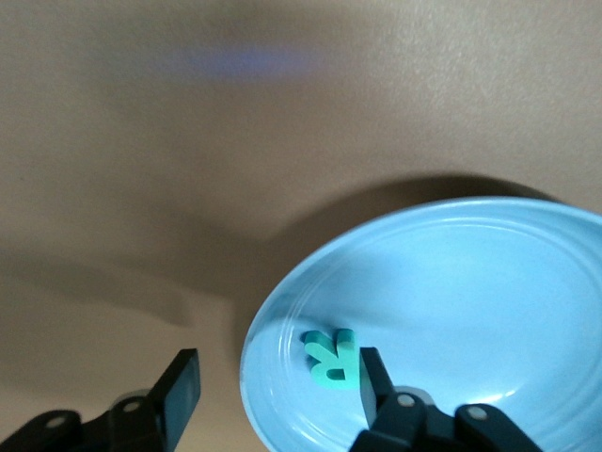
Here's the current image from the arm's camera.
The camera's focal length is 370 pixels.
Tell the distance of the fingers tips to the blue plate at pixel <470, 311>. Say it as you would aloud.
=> nine centimetres
